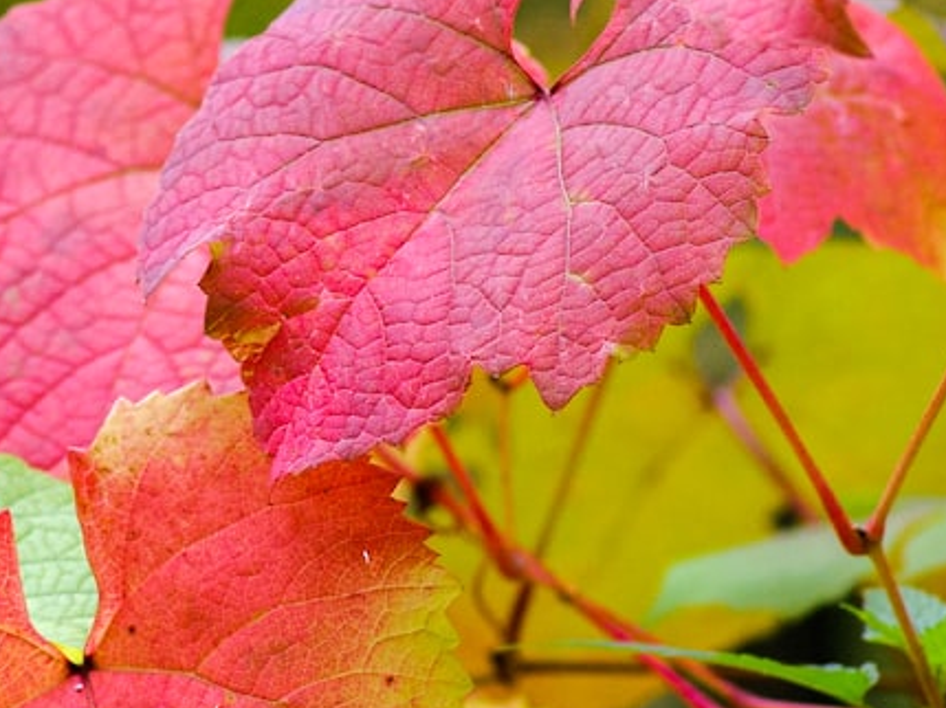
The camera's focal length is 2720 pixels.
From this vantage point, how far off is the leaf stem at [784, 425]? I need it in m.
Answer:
0.356 metres
